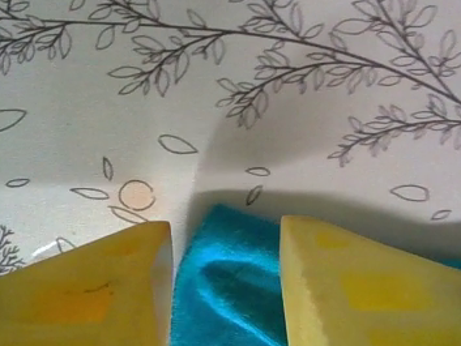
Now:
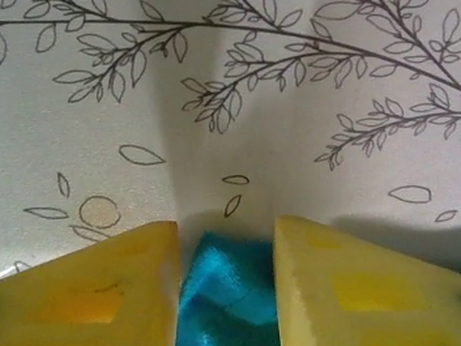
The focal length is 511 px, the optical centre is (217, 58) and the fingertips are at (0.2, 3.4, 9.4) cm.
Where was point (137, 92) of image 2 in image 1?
[179, 88]
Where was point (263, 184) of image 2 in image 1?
[281, 177]
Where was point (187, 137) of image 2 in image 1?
[218, 131]
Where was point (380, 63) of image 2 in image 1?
[387, 73]
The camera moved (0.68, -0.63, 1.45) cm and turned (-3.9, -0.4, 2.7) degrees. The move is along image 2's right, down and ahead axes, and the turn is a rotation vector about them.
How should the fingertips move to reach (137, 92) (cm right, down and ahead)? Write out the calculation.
Match in image 1: (179, 88)
Lens distortion: small
Without the rotation = (179, 88) rotated by (3.9, 0.4, -2.7) degrees = (183, 55)
Disparity in x = 183 - 137 = 46 px
Pixels from centre = 183 - 217 = -34 px
Depth = (focal length * move right - pixels from centre * move ahead) / disparity = (511 * 0.68 - (-34) * 1.45) / 46 = (347.48 - (-49.3)) / 46 = 396.78 / 46 = 8.6 cm
Right of the camera = (x - centre x) * depth / focal length = (137 - 217) * 8.6 / 511 = -1.3 cm
Down from the camera = (y - centre y) * depth / focal length = (92 - 58) * 8.6 / 511 = 0.6 cm
Offset = (right, down, depth) - fingertips = (-1.3, 0.6, 8.6) - (0.2, 3.4, 9.4) = (-1.5, -2.8, -0.8) cm
Would closing now pinch that exact spot? no
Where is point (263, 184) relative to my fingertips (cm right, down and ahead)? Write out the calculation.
Match in image 1: (281, 177)
Lens distortion: small
Without the rotation = (281, 177) rotated by (3.9, 0.4, -2.7) degrees = (288, 138)
Disparity in y = 138 - 184 = -46 px
Pixels from centre = 138 - 58 = 80 px
Depth = (focal length * move down - pixels from centre * move ahead) / disparity = (511 * (-0.63) - 80 * 1.45) / (-46) = (-321.93 - 116) / (-46) = -437.93 / (-46) = 9.5 cm
Right of the camera = (x - centre x) * depth / focal length = (263 - 217) * 9.5 / 511 = 0.9 cm
Down from the camera = (y - centre y) * depth / focal length = (184 - 58) * 9.5 / 511 = 2.3 cm
Offset = (right, down, depth) - fingertips = (0.9, 2.3, 9.5) - (0.2, 3.4, 9.4) = (0.7, -1.1, 0.1) cm
Would closing now pinch that exact spot? maybe
